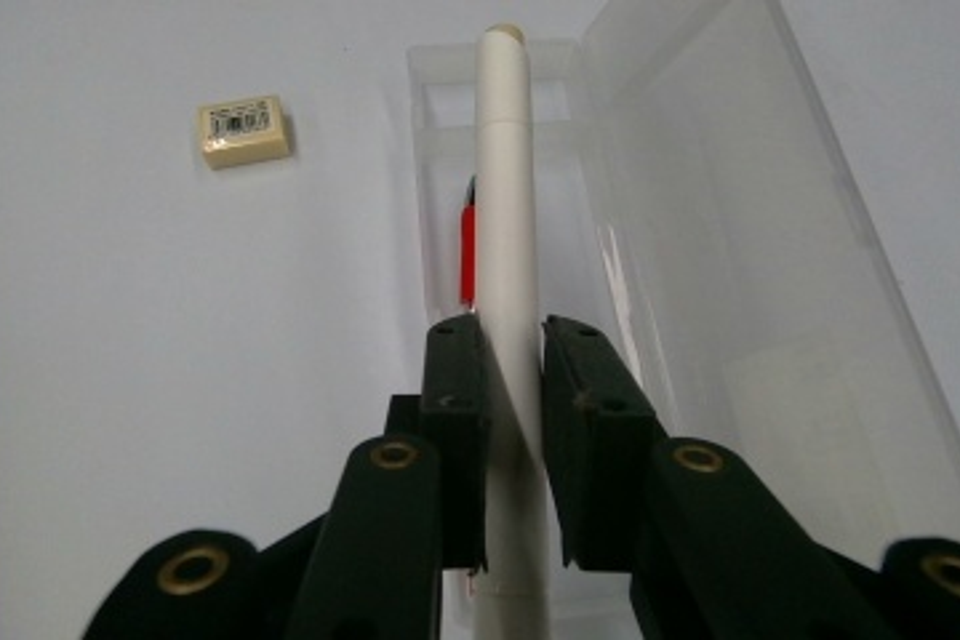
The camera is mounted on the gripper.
What is the longest measurement of the small cream eraser at [244, 137]? (in mm) Digits only.
33
I need the width of the small cream eraser at [244, 137]. (in mm) Digits only.
23
Work out how far the small cream eraser at [244, 137] is from the camera's viewpoint. (in mm) Digits only.
225
Need depth of the slim white plastic pen at [510, 601] from the camera. (in mm) Digits only.
82
